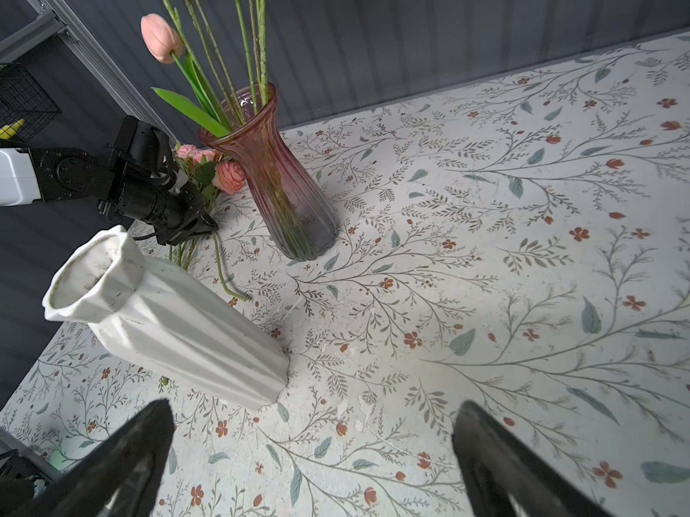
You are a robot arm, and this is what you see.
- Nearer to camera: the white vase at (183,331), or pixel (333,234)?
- The white vase at (183,331)
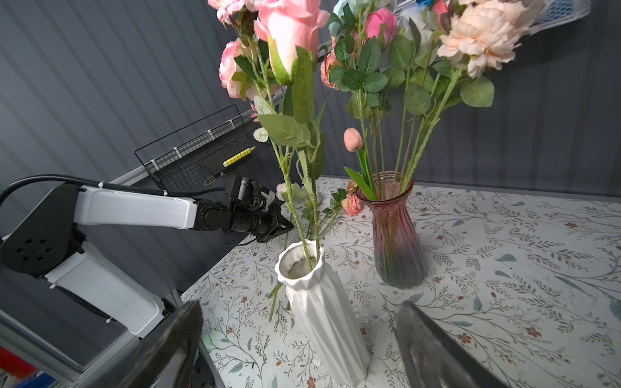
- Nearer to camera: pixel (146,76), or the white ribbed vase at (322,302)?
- The white ribbed vase at (322,302)
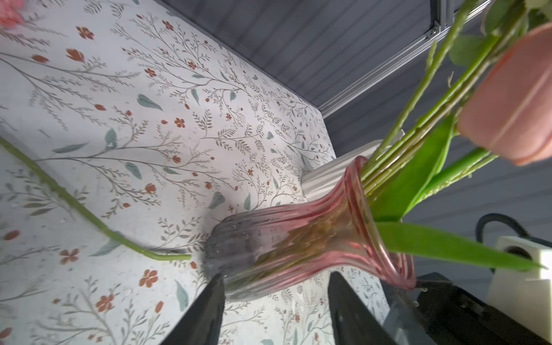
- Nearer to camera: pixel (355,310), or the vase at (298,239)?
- Pixel (355,310)
